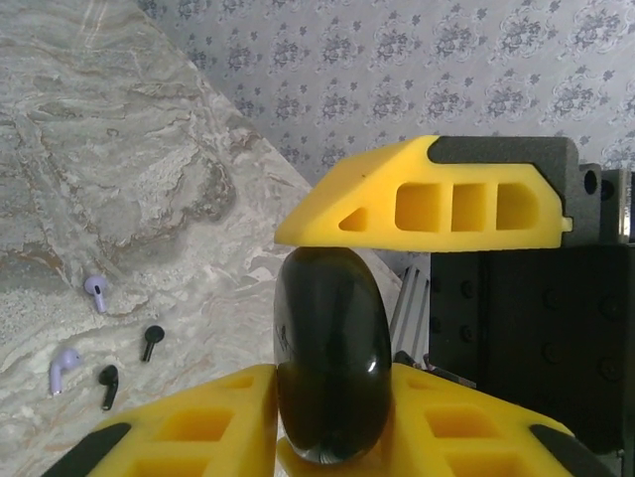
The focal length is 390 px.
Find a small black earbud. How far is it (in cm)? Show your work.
Position in the image: (109, 377)
Endpoints: (107, 366), (111, 406)
Apparent size = sqrt((111 - 107)^2 + (406 - 366)^2) = 40 px
Physical size: about 3.1 cm
Distance from the camera = focal length * physical size / apparent size = 390 * 3.1 / 40 = 30.2 cm
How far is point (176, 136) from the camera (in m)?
0.51
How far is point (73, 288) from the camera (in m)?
0.33
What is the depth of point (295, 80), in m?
0.66
